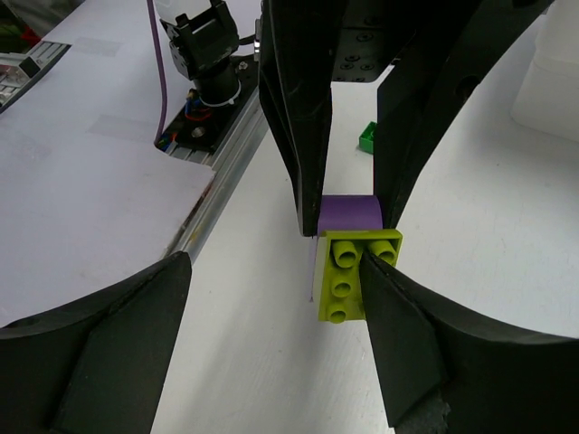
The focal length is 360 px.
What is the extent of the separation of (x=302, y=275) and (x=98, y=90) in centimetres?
53.6

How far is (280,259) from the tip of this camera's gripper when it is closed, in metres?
0.243

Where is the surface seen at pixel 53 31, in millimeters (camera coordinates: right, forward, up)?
(-541, 803, 438)

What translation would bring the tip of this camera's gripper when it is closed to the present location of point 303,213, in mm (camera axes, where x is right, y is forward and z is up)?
(12, 11, 20)

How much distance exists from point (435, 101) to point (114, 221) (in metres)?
0.440

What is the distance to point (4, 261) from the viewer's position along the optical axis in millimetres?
462

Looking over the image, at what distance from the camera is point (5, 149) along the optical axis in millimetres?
594

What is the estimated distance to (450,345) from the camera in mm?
69

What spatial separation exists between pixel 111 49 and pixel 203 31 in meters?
0.407

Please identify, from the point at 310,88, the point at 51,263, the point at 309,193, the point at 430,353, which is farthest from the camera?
the point at 51,263

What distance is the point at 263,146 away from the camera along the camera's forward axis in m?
0.487

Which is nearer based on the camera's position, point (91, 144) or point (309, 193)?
point (309, 193)

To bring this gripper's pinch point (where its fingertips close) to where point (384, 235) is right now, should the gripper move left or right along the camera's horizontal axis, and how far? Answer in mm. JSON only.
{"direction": "right", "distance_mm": 46}

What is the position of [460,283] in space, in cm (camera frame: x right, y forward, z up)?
(16.5, 34.0, -5.9)

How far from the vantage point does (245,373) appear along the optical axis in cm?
33.4

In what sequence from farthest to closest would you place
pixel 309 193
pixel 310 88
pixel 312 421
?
pixel 312 421
pixel 309 193
pixel 310 88

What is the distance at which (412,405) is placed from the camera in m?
0.089

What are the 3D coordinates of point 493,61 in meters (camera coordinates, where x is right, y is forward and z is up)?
(0.068, 0.117, 0.054)

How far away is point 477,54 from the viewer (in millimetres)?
115

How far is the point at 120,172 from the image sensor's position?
51.0 cm

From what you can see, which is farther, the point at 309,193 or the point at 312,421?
the point at 312,421

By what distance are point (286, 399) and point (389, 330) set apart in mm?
244

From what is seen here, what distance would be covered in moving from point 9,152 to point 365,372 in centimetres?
65.3

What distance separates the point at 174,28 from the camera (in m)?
0.409

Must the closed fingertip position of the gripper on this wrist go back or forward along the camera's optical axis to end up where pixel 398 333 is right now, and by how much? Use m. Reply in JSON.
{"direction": "back", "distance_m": 0.049}

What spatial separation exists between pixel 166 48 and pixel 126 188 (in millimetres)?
328

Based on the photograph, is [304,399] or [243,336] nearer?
[304,399]
